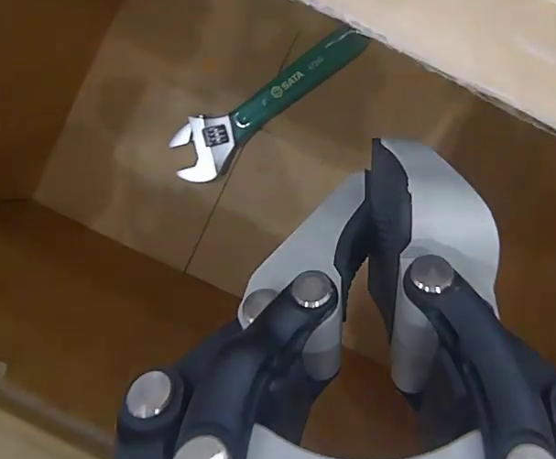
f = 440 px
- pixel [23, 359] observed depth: 19.6 centimetres.
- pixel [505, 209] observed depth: 27.4 centimetres.
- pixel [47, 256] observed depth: 27.4 centimetres.
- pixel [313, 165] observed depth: 29.5 centimetres.
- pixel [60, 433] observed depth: 17.2 centimetres.
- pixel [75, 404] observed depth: 18.7 centimetres.
